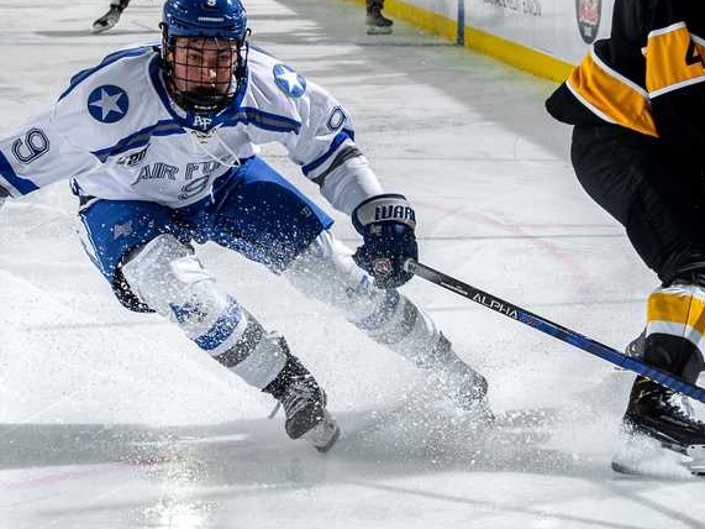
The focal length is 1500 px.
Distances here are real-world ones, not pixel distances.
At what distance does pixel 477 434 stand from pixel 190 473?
1.90 feet

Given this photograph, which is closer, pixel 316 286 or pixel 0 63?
pixel 316 286

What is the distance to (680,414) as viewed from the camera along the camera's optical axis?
269 centimetres

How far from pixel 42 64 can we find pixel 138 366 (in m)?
5.12

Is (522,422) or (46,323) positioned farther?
(46,323)

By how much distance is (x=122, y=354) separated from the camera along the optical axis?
11.4 ft

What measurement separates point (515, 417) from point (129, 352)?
0.96m

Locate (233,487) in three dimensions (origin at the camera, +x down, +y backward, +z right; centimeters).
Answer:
(40, -269, -21)

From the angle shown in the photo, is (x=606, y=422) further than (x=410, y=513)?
Yes

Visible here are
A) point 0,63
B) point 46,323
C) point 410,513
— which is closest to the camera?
point 410,513

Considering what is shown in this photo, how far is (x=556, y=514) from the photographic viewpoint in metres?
2.56

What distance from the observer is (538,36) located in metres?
7.79

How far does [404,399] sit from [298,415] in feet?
1.32

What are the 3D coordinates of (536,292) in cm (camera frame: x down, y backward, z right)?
(7, -402, 49)

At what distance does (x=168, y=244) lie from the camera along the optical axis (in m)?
2.85

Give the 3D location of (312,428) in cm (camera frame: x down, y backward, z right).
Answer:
(31, -282, -7)

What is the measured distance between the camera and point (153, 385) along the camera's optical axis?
327cm

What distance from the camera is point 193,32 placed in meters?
2.69

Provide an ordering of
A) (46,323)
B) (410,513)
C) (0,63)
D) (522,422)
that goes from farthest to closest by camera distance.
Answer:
(0,63)
(46,323)
(522,422)
(410,513)

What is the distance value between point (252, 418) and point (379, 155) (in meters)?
2.94

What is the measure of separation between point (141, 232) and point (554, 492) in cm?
92

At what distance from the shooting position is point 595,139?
2.92 meters

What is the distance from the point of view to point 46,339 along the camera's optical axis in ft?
11.9
